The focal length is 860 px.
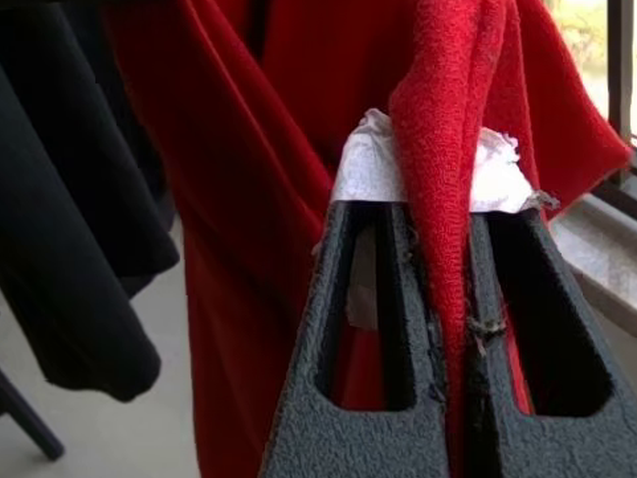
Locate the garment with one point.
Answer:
(297, 47)

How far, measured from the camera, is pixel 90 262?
1.924 feet

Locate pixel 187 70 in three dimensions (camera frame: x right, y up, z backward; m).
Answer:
(-0.020, 0.027, -0.135)

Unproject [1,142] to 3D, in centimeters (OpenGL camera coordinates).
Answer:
(-18.8, 5.9, -51.6)

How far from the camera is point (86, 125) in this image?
61.0 cm

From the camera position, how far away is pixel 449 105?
0.365ft

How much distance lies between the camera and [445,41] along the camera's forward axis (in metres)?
0.120

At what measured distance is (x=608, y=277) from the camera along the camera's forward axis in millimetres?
936

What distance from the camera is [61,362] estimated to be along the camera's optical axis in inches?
26.11

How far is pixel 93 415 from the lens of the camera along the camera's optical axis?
4.473 ft

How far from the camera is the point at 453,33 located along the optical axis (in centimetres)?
12.1
